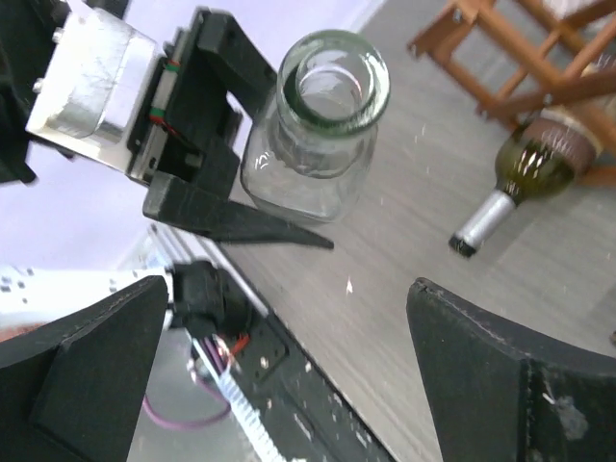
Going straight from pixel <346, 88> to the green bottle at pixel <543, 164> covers 34.2 centimeters.
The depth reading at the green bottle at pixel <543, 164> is 39.5 centimeters.
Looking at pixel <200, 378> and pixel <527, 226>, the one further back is pixel <200, 378>.
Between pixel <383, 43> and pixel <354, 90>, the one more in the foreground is pixel <354, 90>.
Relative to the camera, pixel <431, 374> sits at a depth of 12.5 centimeters.
